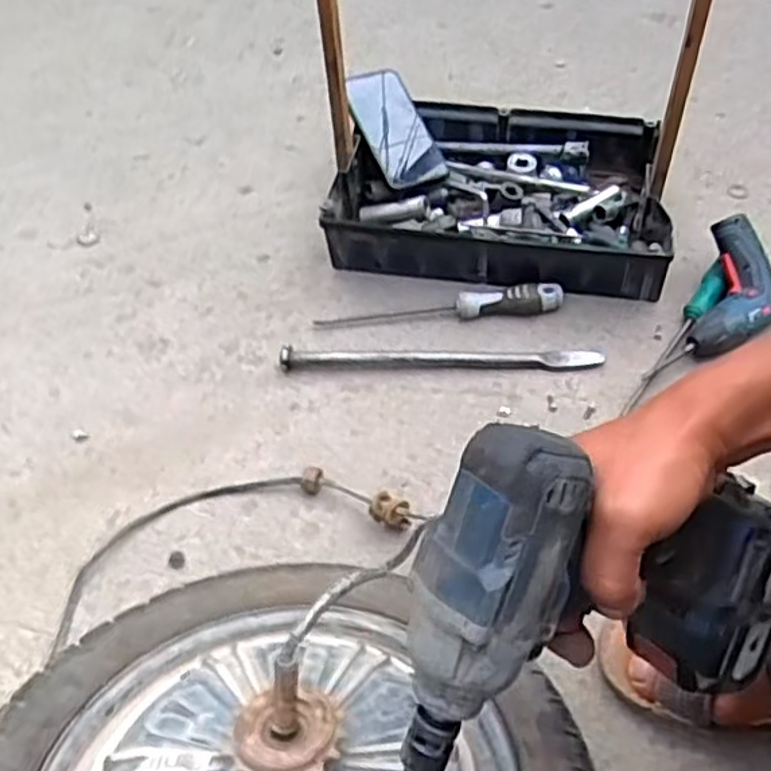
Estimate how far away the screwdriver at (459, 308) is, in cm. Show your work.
Edge pixels: (314, 321), (562, 303)
Actual size across the line of sight ≈ 25.0 cm
Size in pixels = √((562 - 314)² + (321 - 303)²) = 249 px
Focal length ≈ 790 px
Depth = focal length · actual size / size in pixels = 790 · 25.0 / 249 = 79.3 cm
